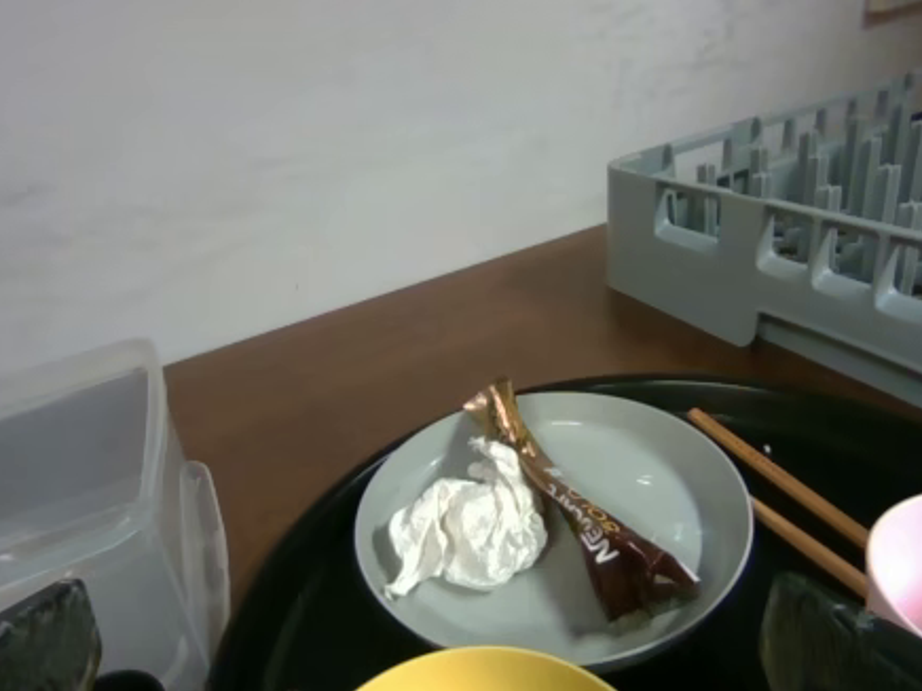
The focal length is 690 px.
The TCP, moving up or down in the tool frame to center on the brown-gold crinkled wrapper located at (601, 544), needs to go 12.2 cm down.
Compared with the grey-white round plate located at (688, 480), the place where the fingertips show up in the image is lower.
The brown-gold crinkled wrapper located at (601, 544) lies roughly 21.3 cm from the fingertips.
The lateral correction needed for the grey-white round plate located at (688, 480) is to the right.
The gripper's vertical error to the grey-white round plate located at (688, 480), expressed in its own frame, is 13.3 cm down.
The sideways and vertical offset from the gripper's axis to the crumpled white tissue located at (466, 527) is 1.5 cm to the right and 13.6 cm down.
